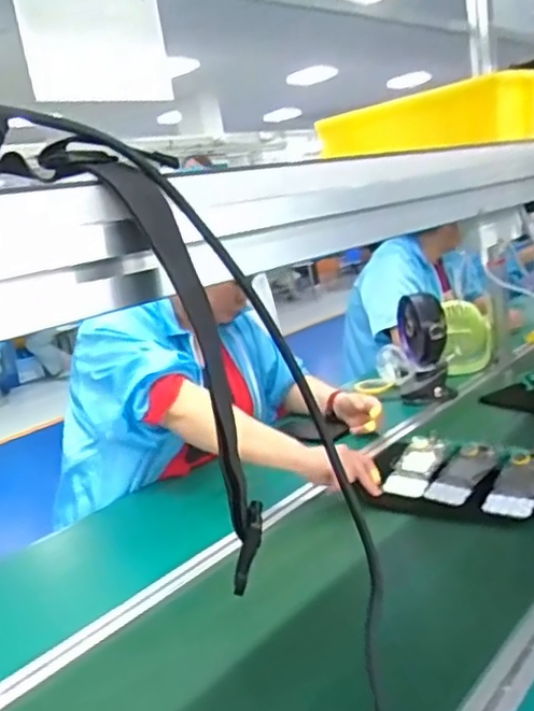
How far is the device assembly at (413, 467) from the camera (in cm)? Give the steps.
Edge pixels: (436, 437), (397, 496)
True size ≈ 11.6 cm
Apparent size = √((436 - 397)² + (496 - 437)²) = 71 px
Focal length ≈ 690 px
Depth = focal length · true size / apparent size = 690 · 11.6 / 71 = 112.7 cm
